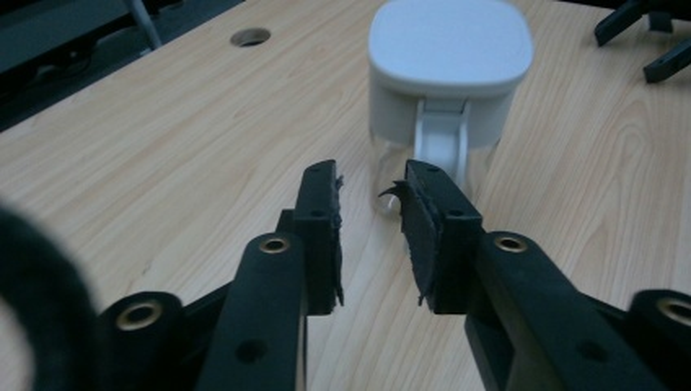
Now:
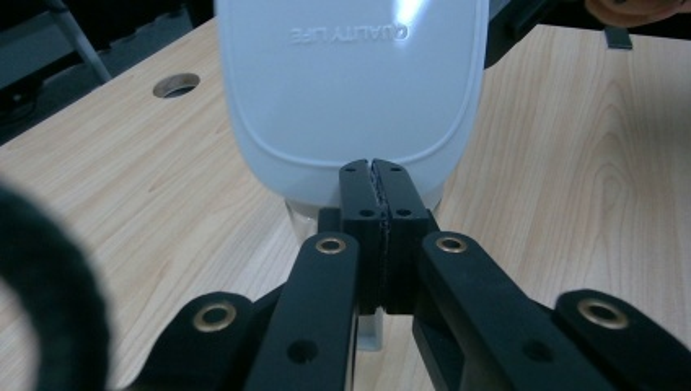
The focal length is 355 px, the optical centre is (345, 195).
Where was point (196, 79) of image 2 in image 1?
[266, 33]
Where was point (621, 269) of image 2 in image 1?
[630, 201]
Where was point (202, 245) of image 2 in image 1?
[282, 158]
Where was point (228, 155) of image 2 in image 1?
[300, 95]
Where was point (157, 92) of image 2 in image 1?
[233, 42]
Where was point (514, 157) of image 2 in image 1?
[548, 113]
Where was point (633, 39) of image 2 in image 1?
[674, 24]
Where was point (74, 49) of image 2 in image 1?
[129, 11]
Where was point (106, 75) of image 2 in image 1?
[156, 38]
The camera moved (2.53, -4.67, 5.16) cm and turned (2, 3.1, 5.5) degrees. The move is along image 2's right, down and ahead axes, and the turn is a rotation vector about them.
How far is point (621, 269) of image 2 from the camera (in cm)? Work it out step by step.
Same point in image 1: (630, 201)
Lens distortion: small
Corrected for the turn = (630, 201) rotated by (-2, -3.1, -5.5) degrees = (600, 188)
Disparity in y = 188 - 269 = -81 px
Pixels from centre = 188 - 195 = -7 px
Depth = (focal length * move down - pixels from centre * move ahead) / disparity = (355 * (-4.67) - (-7) * 5.16) / (-81) = (-1657.85 - (-36.12)) / (-81) = -1621.73 / (-81) = 20.0 cm
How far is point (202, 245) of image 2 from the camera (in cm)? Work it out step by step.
Same point in image 1: (282, 158)
Lens distortion: small
Corrected for the turn = (282, 158) rotated by (-2, -3.1, -5.5) degrees = (259, 177)
Disparity in y = 177 - 245 = -68 px
Pixels from centre = 177 - 195 = -18 px
Depth = (focal length * move down - pixels from centre * move ahead) / disparity = (355 * (-4.67) - (-18) * 5.16) / (-68) = (-1657.85 - (-92.88)) / (-68) = -1564.97 / (-68) = 23.0 cm
